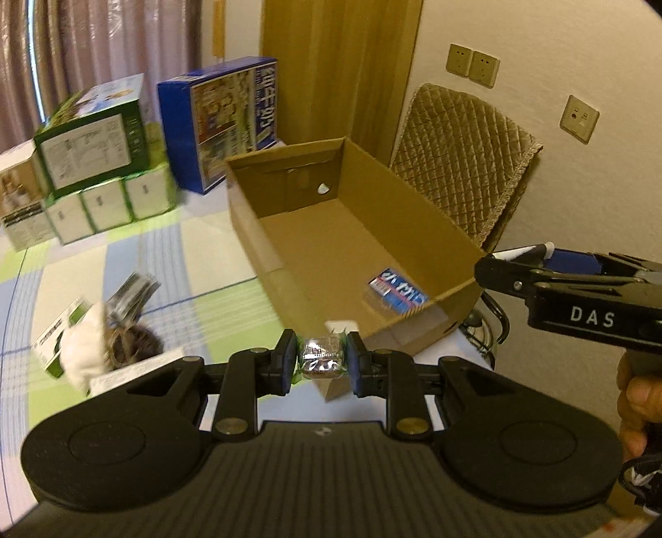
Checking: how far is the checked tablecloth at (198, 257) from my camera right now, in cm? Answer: 45.6
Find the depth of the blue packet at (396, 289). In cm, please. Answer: 40.1
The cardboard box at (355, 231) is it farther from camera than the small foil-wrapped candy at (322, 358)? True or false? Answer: true
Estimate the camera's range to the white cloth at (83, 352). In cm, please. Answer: 27.0
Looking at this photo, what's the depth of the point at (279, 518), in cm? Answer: 3.6
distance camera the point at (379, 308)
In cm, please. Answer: 40.4
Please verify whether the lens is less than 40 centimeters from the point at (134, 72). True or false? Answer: false
